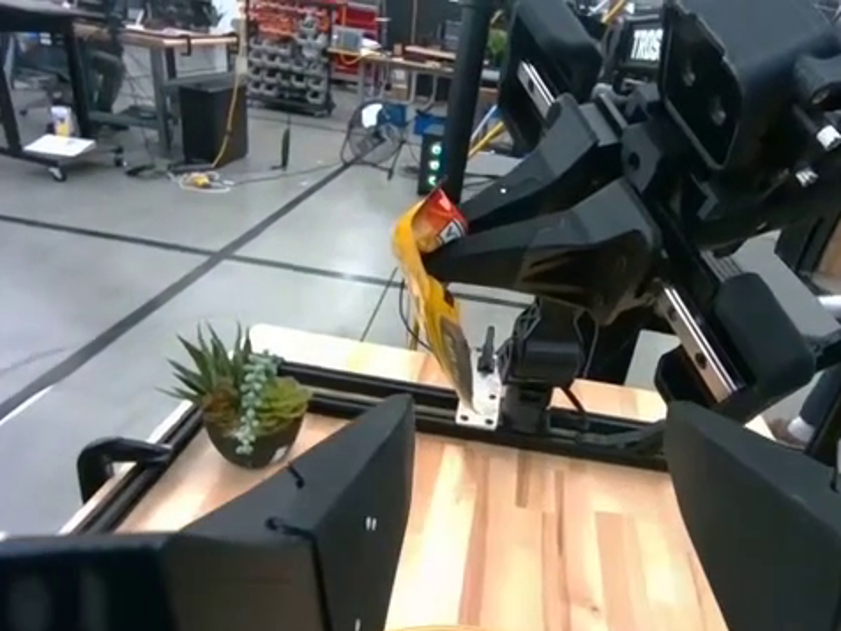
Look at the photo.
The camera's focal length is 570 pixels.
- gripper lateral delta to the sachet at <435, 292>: Left 3 cm
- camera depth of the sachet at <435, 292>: 18 cm
